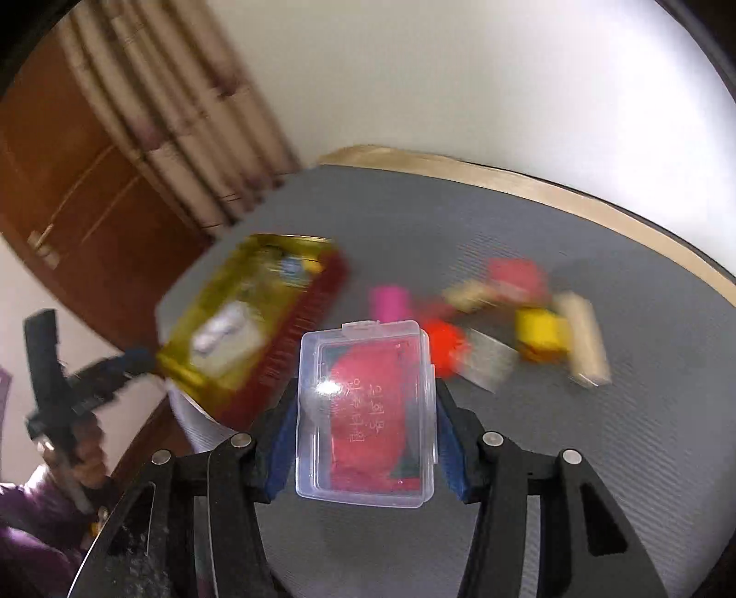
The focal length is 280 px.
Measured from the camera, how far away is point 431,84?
32.7 centimetres

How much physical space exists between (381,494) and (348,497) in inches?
0.49

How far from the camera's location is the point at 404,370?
9.8 centimetres

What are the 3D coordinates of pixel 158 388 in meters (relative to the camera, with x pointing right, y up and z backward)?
(-0.959, -0.340, -1.022)

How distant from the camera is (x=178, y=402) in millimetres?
318

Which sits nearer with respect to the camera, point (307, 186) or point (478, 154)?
point (478, 154)

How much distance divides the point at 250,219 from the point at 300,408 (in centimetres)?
56.0

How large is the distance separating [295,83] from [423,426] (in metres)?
0.754

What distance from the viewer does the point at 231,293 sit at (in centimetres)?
38.2

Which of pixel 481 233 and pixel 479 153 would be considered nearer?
pixel 481 233

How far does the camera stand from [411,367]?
0.098 meters

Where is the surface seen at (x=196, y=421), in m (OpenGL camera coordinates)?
(-0.210, -0.131, -0.286)

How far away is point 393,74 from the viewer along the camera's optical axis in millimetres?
350

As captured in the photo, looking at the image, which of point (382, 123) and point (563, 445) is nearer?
point (563, 445)

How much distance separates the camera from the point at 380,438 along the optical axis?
3.60 inches

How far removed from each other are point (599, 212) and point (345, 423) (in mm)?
384

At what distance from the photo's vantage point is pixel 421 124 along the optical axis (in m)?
0.417
